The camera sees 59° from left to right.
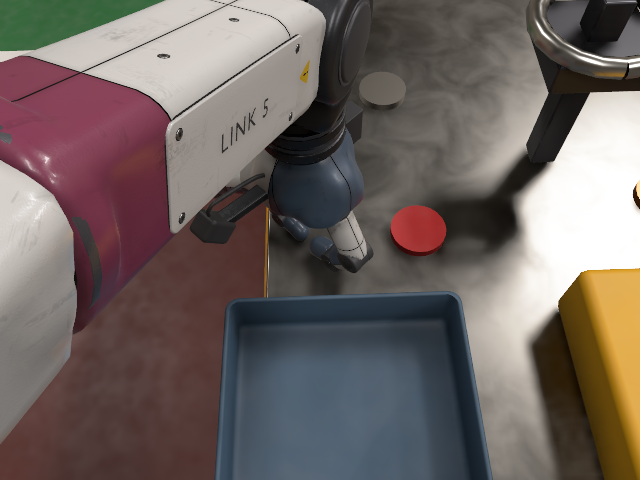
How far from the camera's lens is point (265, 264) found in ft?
4.765

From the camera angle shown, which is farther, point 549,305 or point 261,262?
point 261,262

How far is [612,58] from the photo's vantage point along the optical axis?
401 millimetres

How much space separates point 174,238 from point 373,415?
1.174 metres

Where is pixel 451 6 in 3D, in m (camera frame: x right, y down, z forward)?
(0.159, -0.283, 0.684)

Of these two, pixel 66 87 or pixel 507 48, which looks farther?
pixel 507 48

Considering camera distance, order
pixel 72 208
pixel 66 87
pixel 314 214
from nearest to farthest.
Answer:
1. pixel 72 208
2. pixel 66 87
3. pixel 314 214

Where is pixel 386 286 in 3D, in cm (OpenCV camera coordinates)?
(5.8, 4.0, 49.1)

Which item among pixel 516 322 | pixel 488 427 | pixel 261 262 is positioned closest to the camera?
pixel 488 427

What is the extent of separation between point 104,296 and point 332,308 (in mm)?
295

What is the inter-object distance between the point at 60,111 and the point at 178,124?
35 mm

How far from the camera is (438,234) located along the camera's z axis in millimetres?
508

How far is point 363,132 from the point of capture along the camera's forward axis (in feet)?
1.912

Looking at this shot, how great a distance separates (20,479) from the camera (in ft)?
3.958

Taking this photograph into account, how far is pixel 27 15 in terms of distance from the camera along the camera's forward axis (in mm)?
2012

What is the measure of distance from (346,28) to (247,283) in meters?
1.192

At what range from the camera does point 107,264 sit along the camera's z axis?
152mm

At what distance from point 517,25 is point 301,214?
429 mm

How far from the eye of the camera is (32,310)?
0.422 feet

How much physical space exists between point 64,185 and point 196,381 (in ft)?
4.080

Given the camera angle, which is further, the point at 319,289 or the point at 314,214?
the point at 319,289

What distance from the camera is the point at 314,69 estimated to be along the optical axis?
10.87 inches

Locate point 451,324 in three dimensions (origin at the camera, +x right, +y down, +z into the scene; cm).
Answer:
(10.4, 6.7, 44.9)
